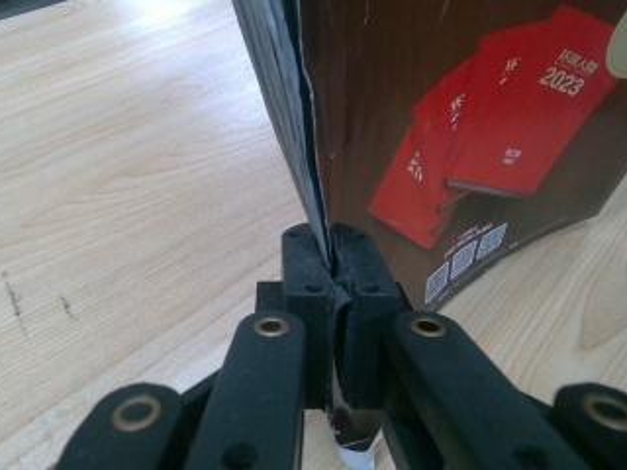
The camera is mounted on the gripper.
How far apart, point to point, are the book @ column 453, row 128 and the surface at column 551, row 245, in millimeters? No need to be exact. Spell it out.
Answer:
one hundred fifty-three millimetres
